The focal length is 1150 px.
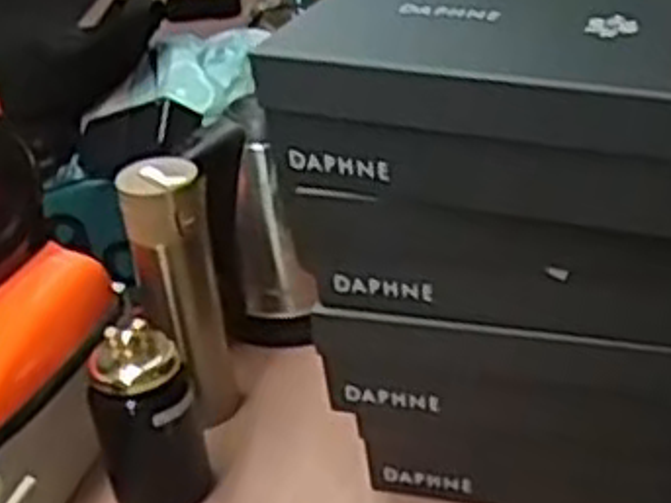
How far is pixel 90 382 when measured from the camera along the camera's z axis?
2.941 ft

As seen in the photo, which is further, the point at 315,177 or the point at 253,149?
the point at 253,149

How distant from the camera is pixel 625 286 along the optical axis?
27.99 inches

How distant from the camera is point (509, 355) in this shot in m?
0.787

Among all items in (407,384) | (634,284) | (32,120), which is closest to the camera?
(634,284)

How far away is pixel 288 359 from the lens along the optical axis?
1.091 m

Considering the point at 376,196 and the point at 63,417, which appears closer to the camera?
the point at 376,196

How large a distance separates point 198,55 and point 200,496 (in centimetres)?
48.0

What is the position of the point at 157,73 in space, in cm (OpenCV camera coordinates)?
(-17.9, -18.2, 120.8)

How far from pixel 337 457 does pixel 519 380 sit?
9.80 inches

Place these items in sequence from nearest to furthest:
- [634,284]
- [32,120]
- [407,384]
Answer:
[634,284] < [407,384] < [32,120]

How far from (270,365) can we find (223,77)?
318 mm

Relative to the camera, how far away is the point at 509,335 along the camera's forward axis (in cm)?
77.8

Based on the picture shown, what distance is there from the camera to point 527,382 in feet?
2.599

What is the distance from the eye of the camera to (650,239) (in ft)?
2.202

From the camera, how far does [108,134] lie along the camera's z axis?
116.7 centimetres

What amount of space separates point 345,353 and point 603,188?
0.256 m

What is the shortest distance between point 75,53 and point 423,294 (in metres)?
0.541

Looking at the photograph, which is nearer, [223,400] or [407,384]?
[407,384]

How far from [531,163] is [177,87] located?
1.903 feet

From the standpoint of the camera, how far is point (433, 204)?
0.735 metres

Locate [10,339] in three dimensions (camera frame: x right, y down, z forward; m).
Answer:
(-0.247, 0.068, 0.927)

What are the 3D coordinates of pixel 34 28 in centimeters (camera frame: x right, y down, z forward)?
(-28.6, -21.5, 115.5)
